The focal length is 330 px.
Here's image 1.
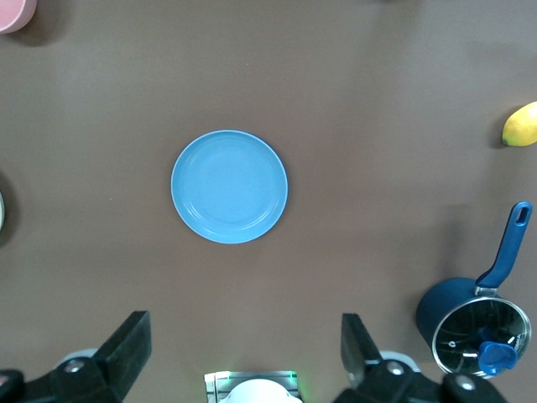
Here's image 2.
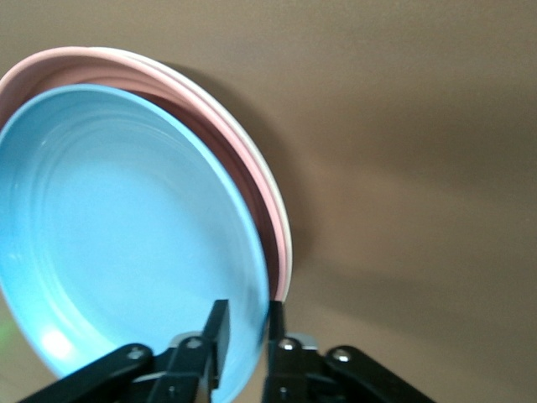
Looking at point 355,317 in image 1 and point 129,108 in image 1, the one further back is point 129,108 in image 1.
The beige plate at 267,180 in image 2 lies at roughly 15.3cm from the camera.
